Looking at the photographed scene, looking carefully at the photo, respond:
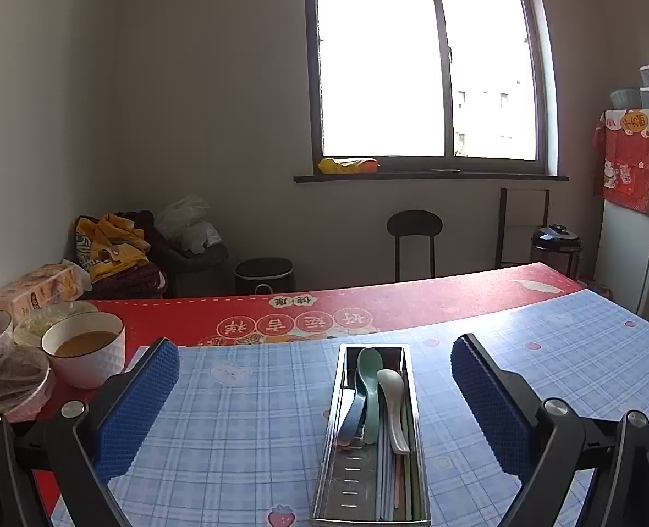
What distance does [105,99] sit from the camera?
1.034 m

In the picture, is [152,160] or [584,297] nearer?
[584,297]

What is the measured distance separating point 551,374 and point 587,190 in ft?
6.169

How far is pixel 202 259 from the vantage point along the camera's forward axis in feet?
3.755

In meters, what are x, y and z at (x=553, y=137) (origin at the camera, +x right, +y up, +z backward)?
(1.355, 0.713, -1.559)

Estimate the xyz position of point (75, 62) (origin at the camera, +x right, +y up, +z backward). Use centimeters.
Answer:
(-84.5, 66.9, -76.3)

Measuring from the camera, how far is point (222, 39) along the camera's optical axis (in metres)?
1.164

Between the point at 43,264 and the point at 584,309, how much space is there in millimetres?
1368

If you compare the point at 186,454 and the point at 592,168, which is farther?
the point at 592,168

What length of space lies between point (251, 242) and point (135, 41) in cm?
107.4

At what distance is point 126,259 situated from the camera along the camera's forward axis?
34.29 inches

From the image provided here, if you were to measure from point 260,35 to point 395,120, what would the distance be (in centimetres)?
74.7

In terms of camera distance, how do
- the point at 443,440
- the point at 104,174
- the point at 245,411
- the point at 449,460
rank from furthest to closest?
the point at 104,174
the point at 245,411
the point at 443,440
the point at 449,460

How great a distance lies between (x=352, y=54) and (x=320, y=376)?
147.2 centimetres

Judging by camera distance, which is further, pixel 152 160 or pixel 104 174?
pixel 152 160

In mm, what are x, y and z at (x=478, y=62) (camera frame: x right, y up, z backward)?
(863, 1081, -1482)

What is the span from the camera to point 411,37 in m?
1.387

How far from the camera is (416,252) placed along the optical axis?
1521 mm

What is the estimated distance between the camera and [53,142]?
733mm

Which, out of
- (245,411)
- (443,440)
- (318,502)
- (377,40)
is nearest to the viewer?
(318,502)

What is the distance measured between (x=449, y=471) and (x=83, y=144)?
1320 millimetres

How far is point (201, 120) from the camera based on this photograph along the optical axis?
1.250m

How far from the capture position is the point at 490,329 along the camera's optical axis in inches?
21.83
